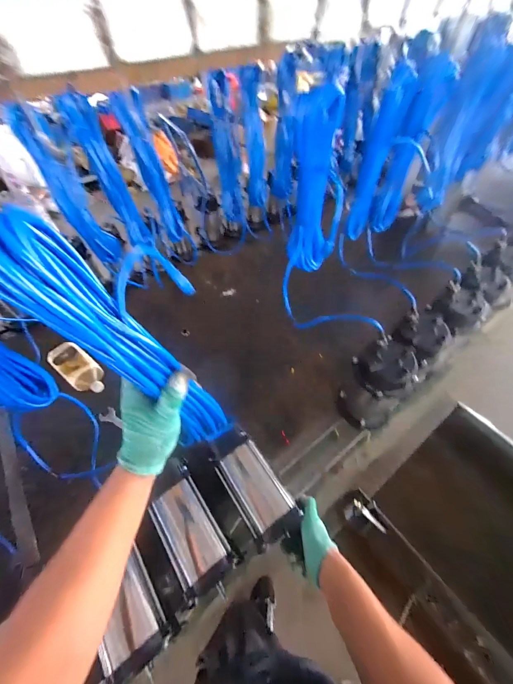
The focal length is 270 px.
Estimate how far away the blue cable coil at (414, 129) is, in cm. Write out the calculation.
Endpoints: (445, 52), (383, 231)
True span ≈ 48.8 cm
Apparent span = √((445 - 383)² + (231 - 52)²) = 189 px
Distance from the camera = focal length × true span / apparent span = 270 × 48.8 / 189 = 69.7 cm
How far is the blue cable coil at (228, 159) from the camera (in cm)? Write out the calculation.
Endpoints: (215, 70), (237, 226)
True span ≈ 45.4 cm
Apparent span = √((237 - 215)² + (226 - 70)²) = 158 px
Distance from the camera = focal length × true span / apparent span = 270 × 45.4 / 158 = 77.6 cm
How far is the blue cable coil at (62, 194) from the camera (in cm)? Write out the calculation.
Endpoints: (14, 104), (113, 265)
True span ≈ 43.6 cm
Apparent span = √((113 - 14)² + (265 - 104)²) = 189 px
Distance from the camera = focal length × true span / apparent span = 270 × 43.6 / 189 = 62.3 cm
